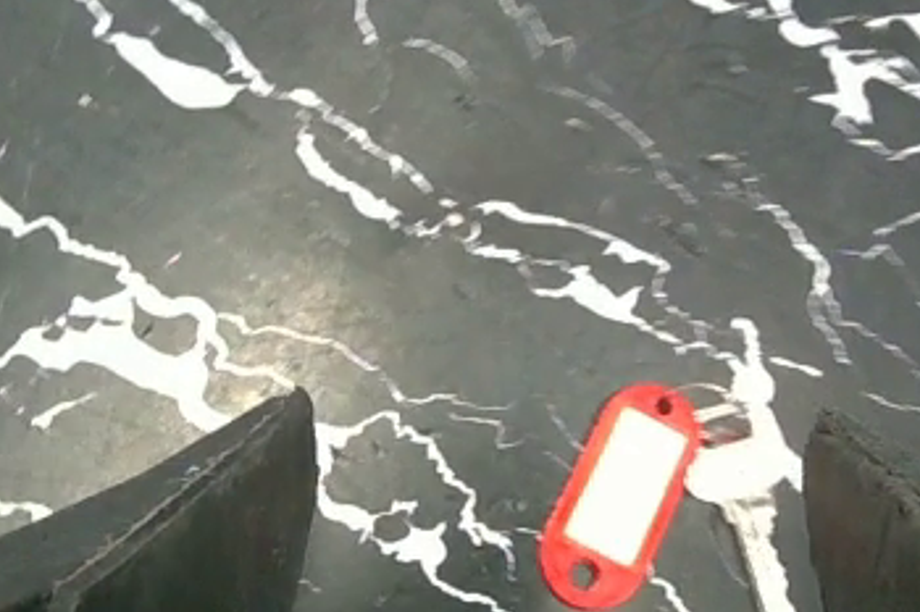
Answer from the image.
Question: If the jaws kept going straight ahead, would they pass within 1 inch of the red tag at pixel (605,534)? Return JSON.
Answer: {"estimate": false}

